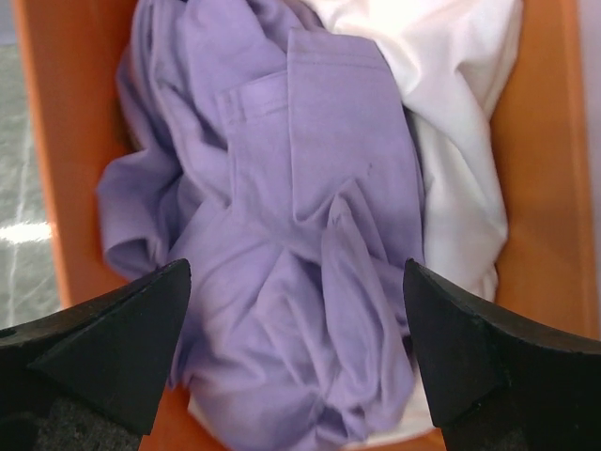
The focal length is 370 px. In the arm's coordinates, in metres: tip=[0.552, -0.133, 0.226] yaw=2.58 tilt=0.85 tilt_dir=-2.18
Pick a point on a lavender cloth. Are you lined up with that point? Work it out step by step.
Lavender cloth: pixel (274, 176)
Going straight down, the gripper lands at: (294, 249)
Offset right in the picture ≈ -0.012 m
Offset up in the picture ≈ 0.046 m
Picture right, in the arm's axes = (cos(yaw), sin(yaw)) = (cos(2.58), sin(2.58)) = (-0.846, 0.533)
Picture up, in the arm's axes = (-sin(yaw), cos(yaw)) = (-0.533, -0.846)
Move = offset right × picture right + offset up × picture up = -0.012 × (-0.846, 0.533) + 0.046 × (-0.533, -0.846) = (-0.014, -0.045) m
Target = tip + move = (0.552, -0.133) + (-0.014, -0.045) = (0.538, -0.178) m
Distance to move = √((-0.014)² + (-0.045)²) = 0.047 m
Lined up (within 0.02 m)? 0.047 ≥ 0.02, so no
